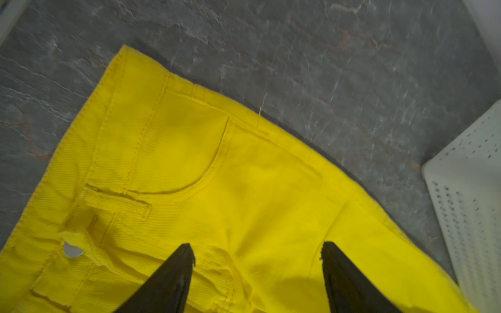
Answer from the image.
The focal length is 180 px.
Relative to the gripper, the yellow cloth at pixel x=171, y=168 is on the left.
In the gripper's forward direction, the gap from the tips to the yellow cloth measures 78 millimetres.
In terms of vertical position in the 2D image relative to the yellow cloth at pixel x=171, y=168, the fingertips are further down.
